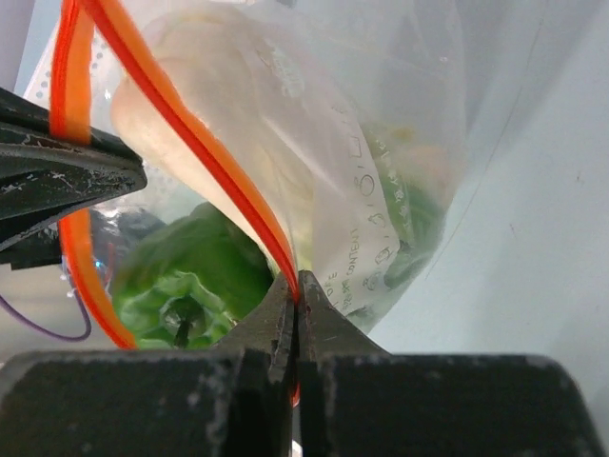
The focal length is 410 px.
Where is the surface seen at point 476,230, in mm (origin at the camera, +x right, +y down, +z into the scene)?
(153, 2, 366)

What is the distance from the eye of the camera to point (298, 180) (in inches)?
6.31

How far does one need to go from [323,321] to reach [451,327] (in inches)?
12.61

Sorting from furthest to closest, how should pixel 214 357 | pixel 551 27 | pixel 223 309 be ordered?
pixel 551 27, pixel 223 309, pixel 214 357

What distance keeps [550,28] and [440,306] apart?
0.252 m

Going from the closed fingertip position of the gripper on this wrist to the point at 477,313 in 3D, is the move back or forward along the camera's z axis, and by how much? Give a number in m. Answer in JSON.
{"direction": "forward", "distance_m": 0.219}

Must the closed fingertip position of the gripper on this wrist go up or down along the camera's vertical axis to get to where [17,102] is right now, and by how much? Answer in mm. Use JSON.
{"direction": "up", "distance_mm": 61}

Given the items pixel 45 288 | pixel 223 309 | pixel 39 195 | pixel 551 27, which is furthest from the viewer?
pixel 45 288

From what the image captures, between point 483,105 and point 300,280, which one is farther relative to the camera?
point 483,105

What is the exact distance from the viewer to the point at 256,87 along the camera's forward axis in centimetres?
15.6

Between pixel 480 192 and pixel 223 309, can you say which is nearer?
pixel 223 309

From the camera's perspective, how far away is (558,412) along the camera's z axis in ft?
0.105

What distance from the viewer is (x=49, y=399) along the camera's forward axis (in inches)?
1.26

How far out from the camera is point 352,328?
90mm

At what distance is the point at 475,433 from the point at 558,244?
36.6cm

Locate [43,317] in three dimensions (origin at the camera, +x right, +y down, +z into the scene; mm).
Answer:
(-407, 139, 625)

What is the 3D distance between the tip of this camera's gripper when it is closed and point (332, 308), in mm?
47

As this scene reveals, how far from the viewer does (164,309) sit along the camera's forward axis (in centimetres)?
18.1

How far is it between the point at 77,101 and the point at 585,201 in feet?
1.181

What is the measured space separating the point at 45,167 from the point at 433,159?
0.990ft

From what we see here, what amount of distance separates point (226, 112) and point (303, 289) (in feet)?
0.233

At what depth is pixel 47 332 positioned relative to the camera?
0.609m

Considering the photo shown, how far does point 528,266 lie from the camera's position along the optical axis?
0.349 metres

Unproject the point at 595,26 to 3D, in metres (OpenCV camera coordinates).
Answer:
(0.228, -0.159, 0.322)

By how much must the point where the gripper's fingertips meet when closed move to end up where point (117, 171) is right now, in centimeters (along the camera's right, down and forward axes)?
(-6.9, -4.0, 0.6)

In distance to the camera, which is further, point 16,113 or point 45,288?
point 45,288

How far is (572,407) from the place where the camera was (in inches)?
1.28
